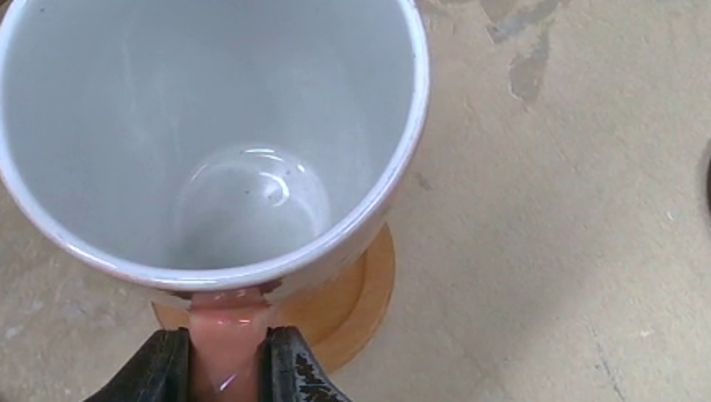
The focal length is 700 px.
What's the range from the camera to pixel (126, 41)? I need it in m. Format: JSON
Answer: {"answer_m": 0.153}
Quick one: depth of pixel (590, 154)? I need it in m. Format: JSON
Answer: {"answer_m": 0.280}
how far away is pixel (625, 95) from pixel (590, 154)
I need it in m. Format: JSON
Answer: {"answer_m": 0.029}
Does the camera see pixel (33, 18) from a shorter distance than pixel (590, 280)? Format: JSON
Answer: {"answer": true}
Estimate how far from the lens pixel (518, 12) is. I need it in m. Format: JSON
Answer: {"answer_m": 0.301}
Quick sanity check: pixel (625, 95) more than 0.2 metres out from the camera? Format: JSON
Answer: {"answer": true}
Give the depth of pixel (688, 294) relative to the camera. I need it in m. Format: JSON
Answer: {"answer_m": 0.263}
